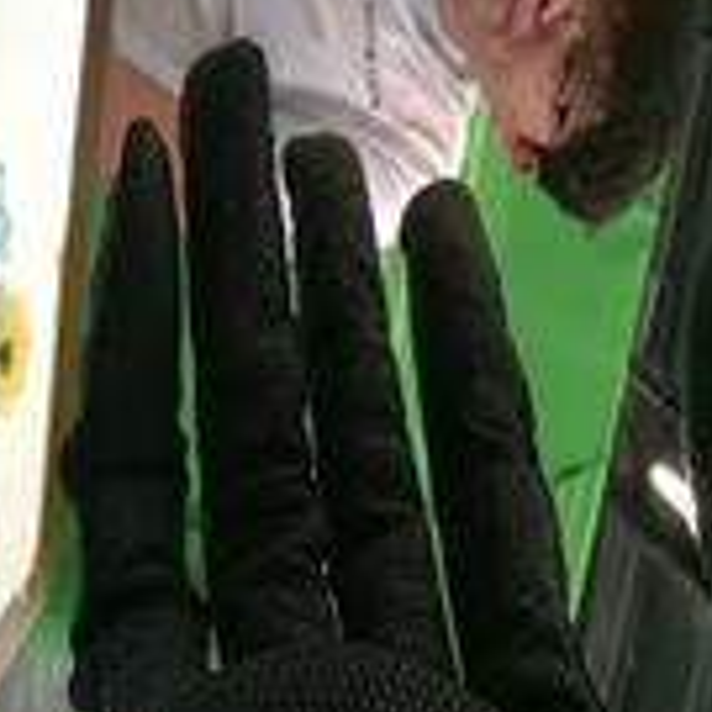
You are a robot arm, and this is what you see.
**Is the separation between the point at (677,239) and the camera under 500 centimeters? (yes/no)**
Yes

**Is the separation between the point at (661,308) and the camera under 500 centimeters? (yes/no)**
Yes

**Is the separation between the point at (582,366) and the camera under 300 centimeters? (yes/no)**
Yes

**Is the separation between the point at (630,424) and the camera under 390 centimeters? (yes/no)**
Yes

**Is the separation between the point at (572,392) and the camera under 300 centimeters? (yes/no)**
Yes

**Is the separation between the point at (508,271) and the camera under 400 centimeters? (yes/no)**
Yes

